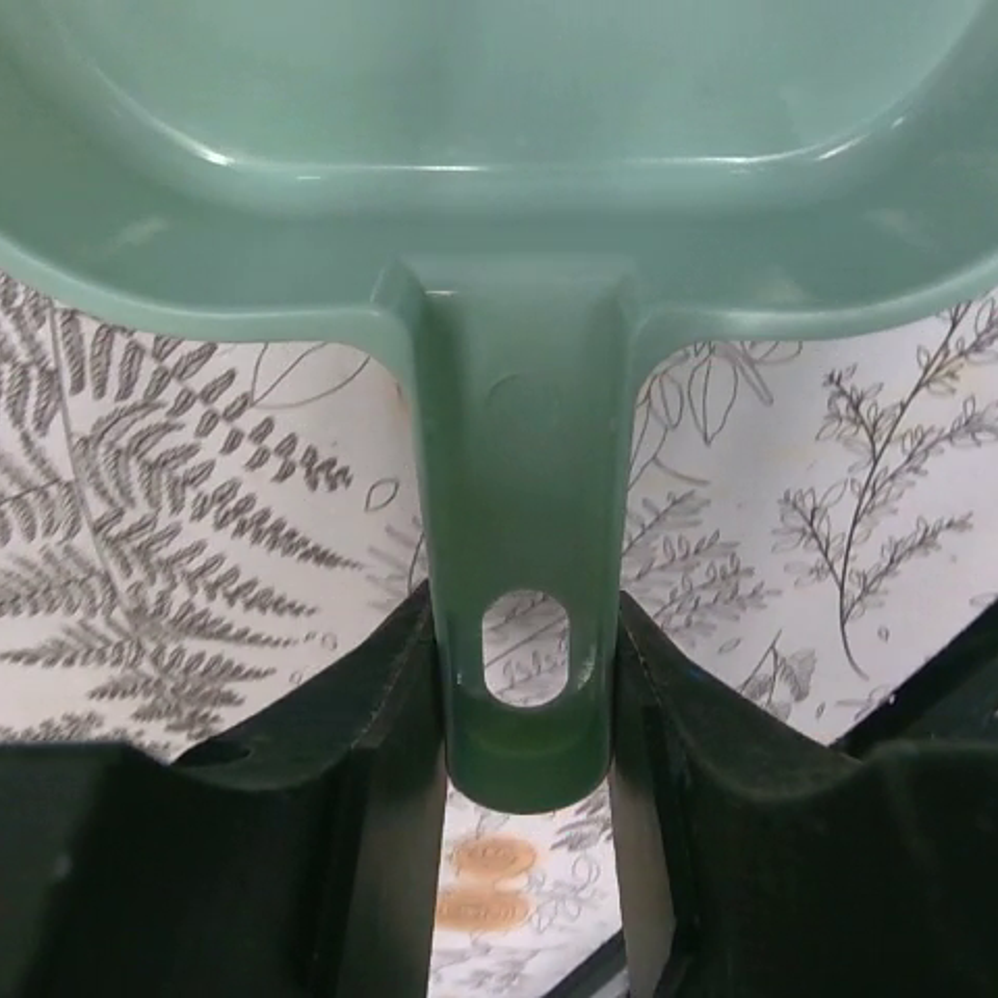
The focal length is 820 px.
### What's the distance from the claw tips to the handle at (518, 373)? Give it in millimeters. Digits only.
66

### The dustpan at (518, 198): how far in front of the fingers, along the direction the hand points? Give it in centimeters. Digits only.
1.8

